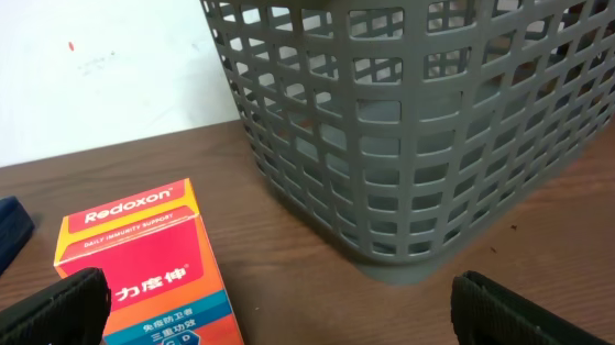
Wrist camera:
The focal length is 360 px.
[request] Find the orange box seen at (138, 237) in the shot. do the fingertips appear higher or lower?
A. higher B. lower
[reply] B
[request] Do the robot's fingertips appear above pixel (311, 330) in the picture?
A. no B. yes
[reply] B
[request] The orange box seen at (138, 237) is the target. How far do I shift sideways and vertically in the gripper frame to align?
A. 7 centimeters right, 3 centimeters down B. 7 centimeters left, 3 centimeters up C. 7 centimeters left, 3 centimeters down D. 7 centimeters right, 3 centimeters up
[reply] C
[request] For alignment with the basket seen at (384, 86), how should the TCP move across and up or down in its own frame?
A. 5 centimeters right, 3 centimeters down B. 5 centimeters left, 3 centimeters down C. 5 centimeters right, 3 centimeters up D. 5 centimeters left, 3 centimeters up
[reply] C
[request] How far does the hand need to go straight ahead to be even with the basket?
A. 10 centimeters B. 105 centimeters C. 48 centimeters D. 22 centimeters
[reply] A
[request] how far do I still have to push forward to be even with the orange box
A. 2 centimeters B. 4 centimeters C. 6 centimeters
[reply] C
